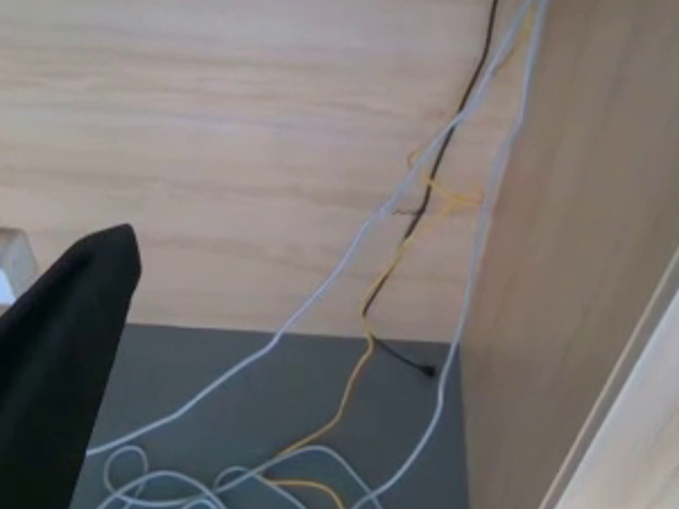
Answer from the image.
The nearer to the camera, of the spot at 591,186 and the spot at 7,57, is the spot at 591,186.
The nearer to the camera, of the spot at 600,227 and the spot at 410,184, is the spot at 600,227.
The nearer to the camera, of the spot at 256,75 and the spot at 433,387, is the spot at 256,75.
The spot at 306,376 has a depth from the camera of 1214 mm.
